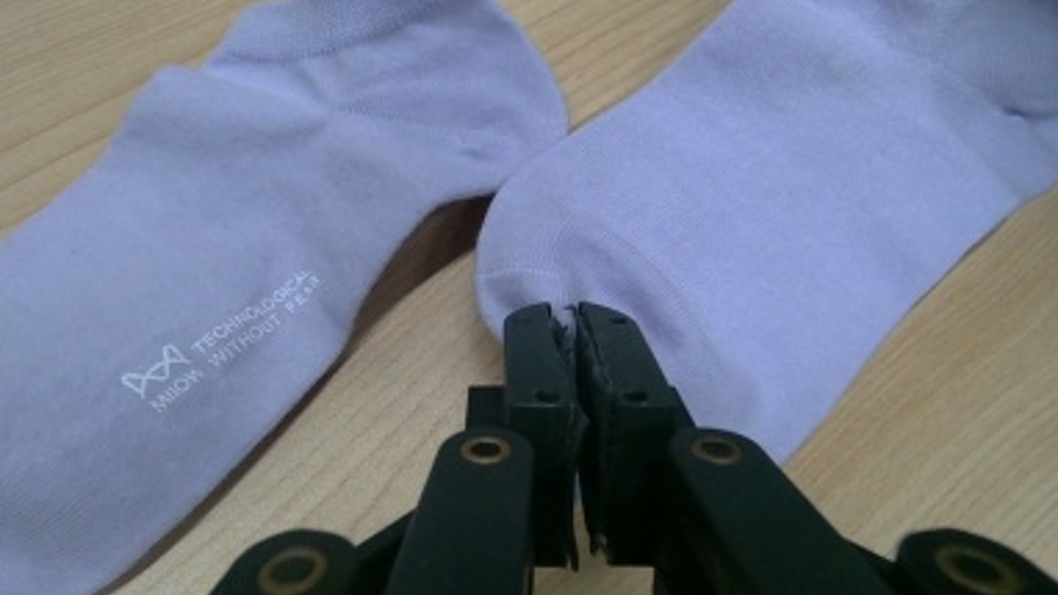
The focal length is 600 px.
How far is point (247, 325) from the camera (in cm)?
12.9
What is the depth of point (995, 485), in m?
0.128
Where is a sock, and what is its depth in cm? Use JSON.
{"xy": [760, 206], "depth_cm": 13.6}
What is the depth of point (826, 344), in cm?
12.4
